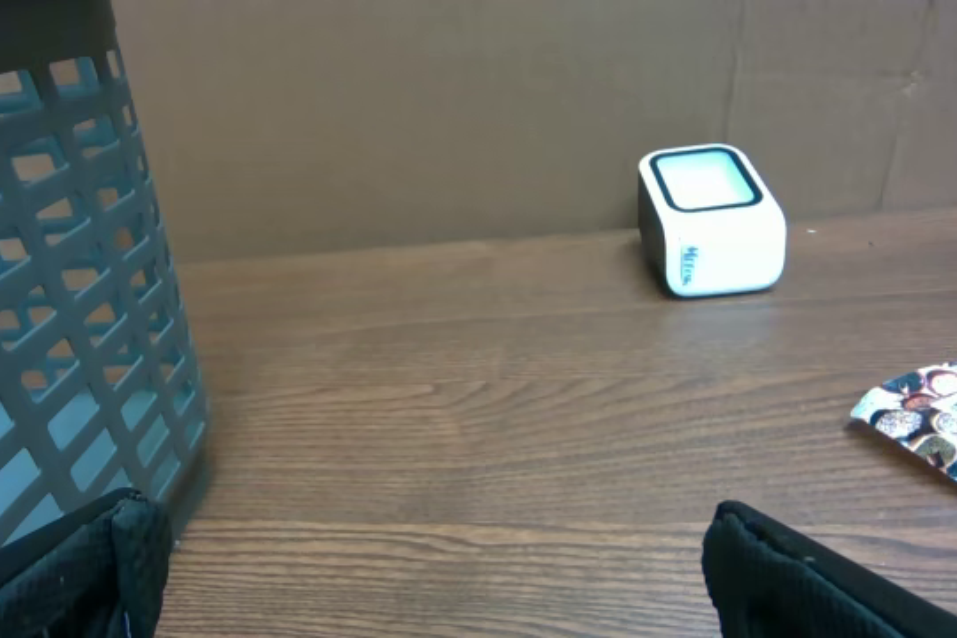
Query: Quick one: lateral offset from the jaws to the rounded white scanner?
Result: right 21.4 cm
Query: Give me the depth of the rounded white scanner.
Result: 44.1 cm
